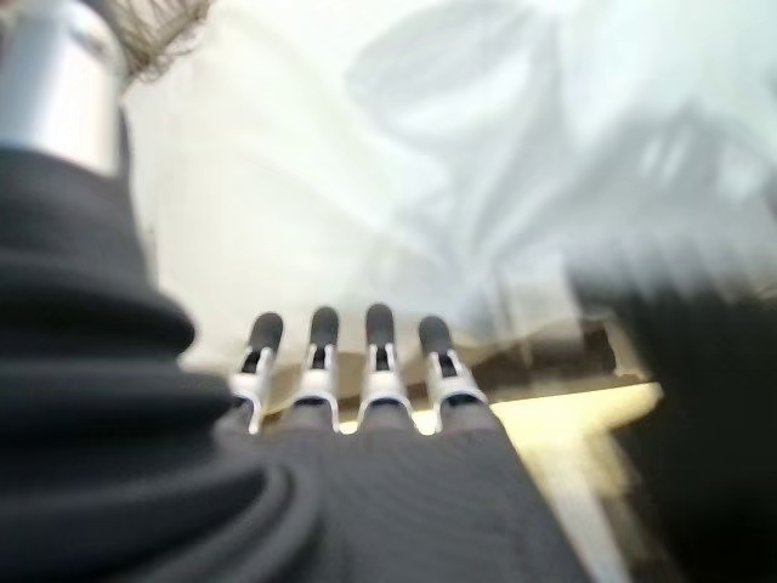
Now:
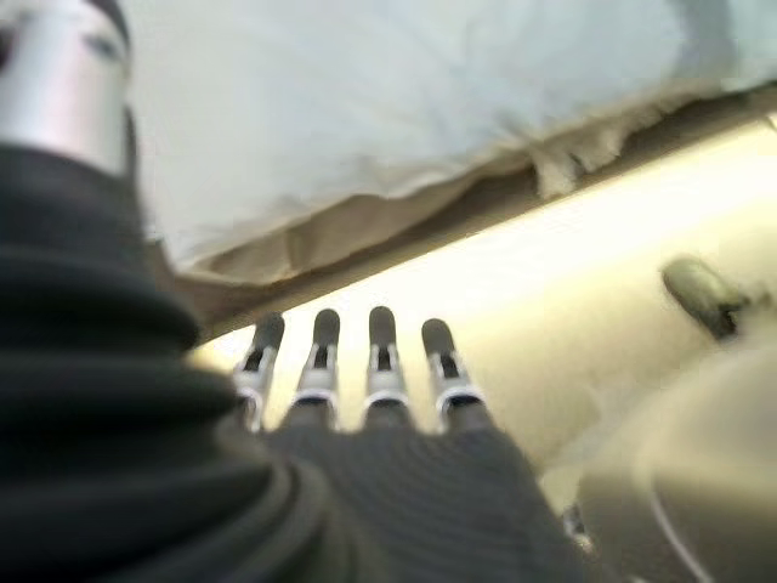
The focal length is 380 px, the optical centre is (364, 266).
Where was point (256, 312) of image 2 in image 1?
hidden
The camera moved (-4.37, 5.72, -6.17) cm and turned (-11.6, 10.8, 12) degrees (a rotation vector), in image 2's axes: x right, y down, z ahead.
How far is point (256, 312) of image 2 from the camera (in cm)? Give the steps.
In image 1: hidden, so can't triangulate
Depth by eye ≈ 56.7 cm
